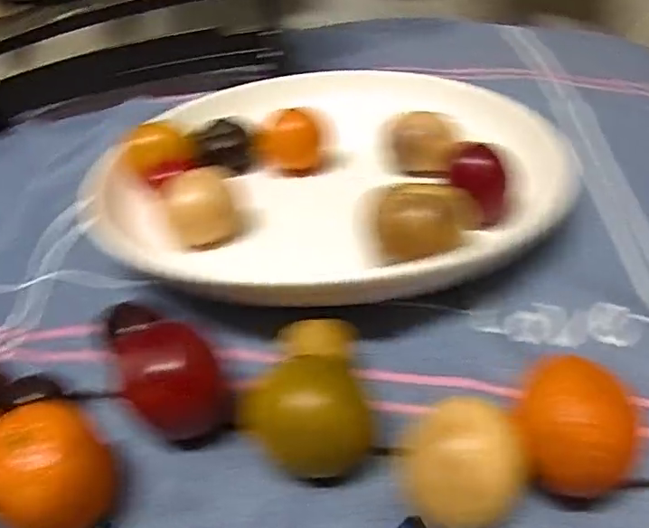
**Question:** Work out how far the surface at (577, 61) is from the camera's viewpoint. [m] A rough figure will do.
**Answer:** 0.45 m.

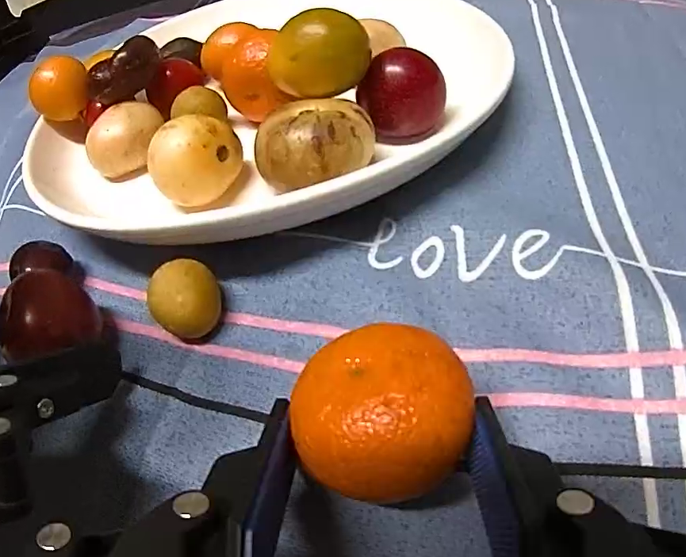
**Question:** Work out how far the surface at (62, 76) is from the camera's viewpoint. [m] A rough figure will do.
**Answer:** 0.21 m.

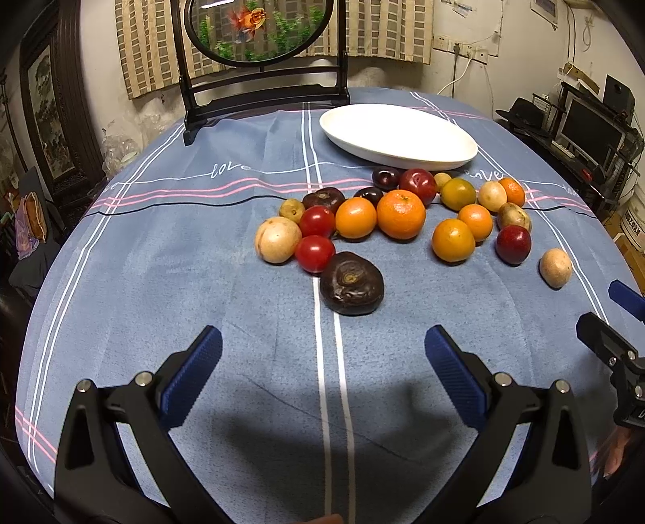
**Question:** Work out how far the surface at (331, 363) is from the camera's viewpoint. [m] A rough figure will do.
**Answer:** 0.15 m.

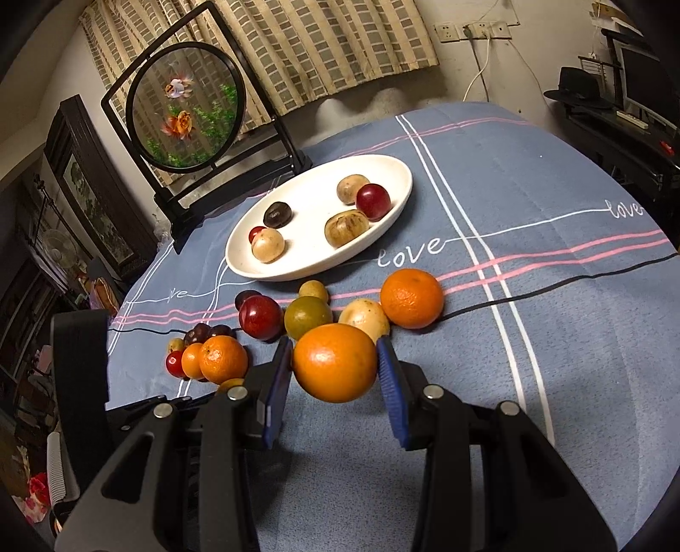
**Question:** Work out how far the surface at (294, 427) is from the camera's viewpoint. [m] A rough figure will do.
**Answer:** 0.16 m.

